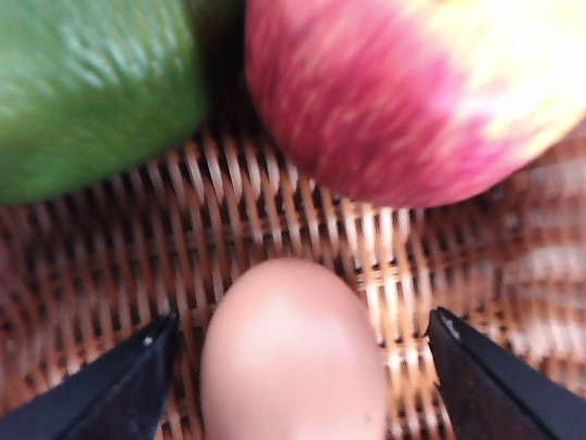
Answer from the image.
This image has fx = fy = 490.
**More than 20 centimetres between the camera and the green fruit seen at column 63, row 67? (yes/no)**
No

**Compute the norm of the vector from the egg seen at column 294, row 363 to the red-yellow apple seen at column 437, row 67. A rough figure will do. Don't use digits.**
Seven centimetres

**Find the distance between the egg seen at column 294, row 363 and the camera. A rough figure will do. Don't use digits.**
Ten centimetres

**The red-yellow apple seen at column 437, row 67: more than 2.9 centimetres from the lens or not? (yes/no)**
Yes

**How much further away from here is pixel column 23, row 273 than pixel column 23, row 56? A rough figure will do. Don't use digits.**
Five centimetres

